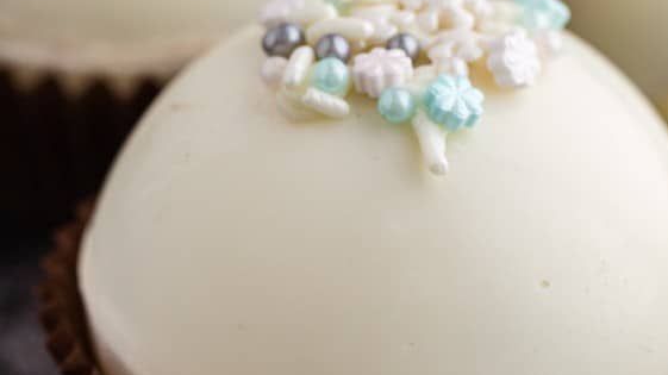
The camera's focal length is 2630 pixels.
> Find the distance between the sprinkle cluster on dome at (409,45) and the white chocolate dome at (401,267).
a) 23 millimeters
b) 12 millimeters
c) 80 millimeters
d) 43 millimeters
a
